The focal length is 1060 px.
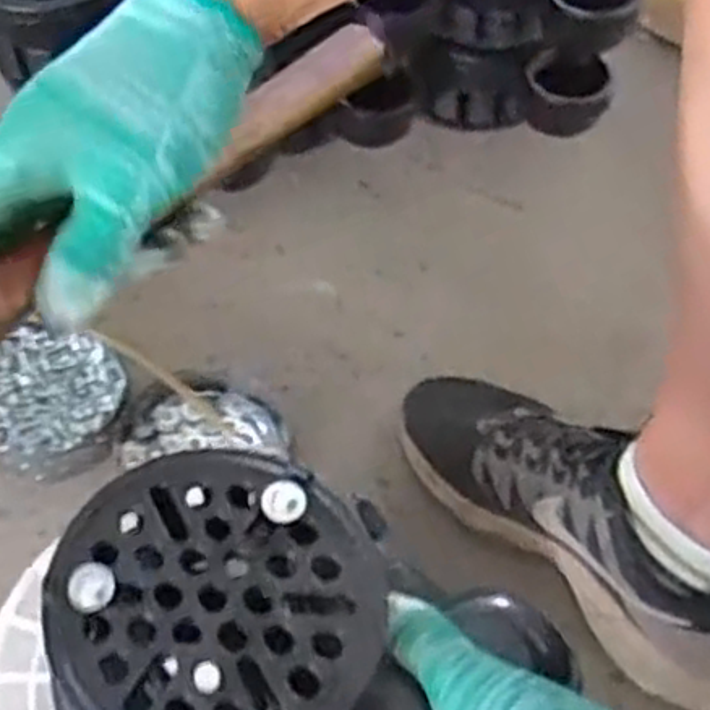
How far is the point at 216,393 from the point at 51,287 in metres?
0.452

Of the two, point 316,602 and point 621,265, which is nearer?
point 316,602

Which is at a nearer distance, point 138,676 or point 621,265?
point 138,676

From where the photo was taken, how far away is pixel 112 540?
1.427 feet

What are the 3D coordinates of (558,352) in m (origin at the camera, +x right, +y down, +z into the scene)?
(0.157, -0.003, 0.882)

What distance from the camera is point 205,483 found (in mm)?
455

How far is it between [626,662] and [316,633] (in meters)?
0.356

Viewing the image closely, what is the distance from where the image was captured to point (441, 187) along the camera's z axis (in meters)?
0.967

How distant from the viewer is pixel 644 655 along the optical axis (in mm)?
706

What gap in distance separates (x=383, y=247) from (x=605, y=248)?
181mm

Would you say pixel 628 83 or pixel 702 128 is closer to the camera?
pixel 702 128

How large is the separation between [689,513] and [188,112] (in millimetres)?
419

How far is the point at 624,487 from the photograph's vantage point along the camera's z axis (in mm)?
669

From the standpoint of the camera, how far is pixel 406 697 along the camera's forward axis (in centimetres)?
45.1

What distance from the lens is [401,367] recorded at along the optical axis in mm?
863

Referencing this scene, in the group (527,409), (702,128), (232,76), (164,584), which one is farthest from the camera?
(527,409)

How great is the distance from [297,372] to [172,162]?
0.479 m

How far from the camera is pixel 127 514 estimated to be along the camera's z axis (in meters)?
0.441

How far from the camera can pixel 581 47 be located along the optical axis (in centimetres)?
89.0

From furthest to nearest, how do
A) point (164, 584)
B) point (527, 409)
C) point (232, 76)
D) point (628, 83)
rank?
point (628, 83) > point (527, 409) > point (164, 584) > point (232, 76)

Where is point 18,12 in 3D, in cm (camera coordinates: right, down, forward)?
(-23.3, -23.8, 70.4)

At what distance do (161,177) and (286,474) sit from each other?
14.8 centimetres

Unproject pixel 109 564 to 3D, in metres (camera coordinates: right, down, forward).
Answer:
(-0.102, 0.087, 0.428)
